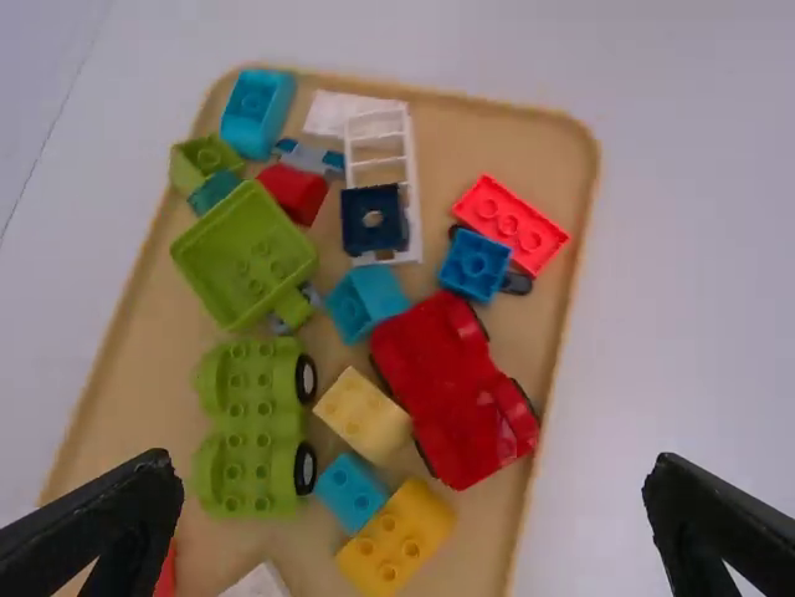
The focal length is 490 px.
The horizontal and vertical correction to target the deeper yellow brick is one centimetre left and fourteen centimetres down.
To grasp the pale yellow block, the jaws have to slide left.
The remaining forward travel before the fingers are even with the deeper yellow brick is nine centimetres.
